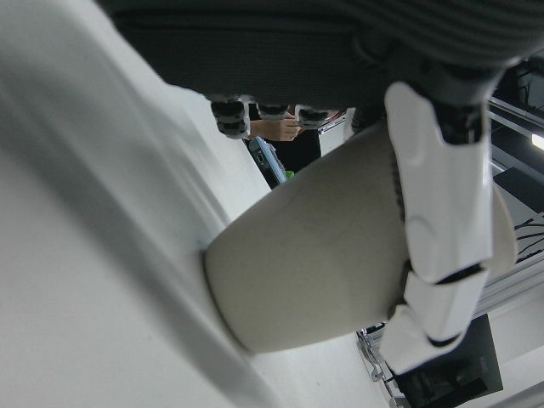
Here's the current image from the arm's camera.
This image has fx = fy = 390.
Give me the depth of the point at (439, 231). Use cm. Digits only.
8.2

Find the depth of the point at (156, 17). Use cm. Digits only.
7.7

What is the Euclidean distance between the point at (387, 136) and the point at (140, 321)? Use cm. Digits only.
8.6

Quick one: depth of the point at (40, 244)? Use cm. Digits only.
8.0

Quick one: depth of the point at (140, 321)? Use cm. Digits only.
10.0

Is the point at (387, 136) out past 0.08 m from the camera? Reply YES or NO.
YES

